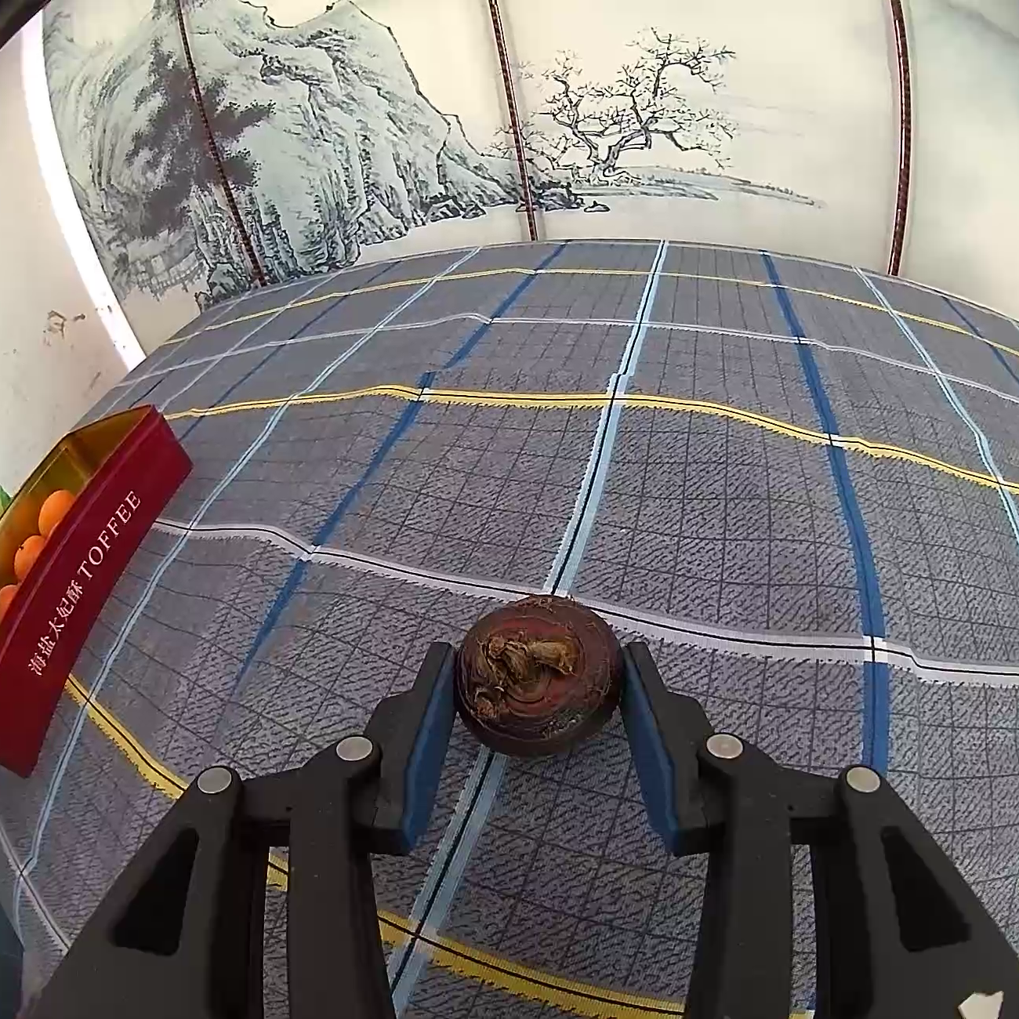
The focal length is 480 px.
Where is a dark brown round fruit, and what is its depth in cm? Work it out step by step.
Pixel: (538, 675)
Opposite edges: (538, 596), (538, 756)
Apparent span = 756 - 596 = 160 px
True span ≈ 3.9 cm
Distance = focal length * true span / apparent span = 480 * 3.9 / 160 = 11.7 cm
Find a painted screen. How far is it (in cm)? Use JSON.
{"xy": [462, 142], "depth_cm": 48.2}
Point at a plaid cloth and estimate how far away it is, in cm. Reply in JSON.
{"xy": [698, 487], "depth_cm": 17.9}
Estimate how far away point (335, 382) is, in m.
0.290
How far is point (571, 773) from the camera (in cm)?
11.6
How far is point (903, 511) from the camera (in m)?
0.157
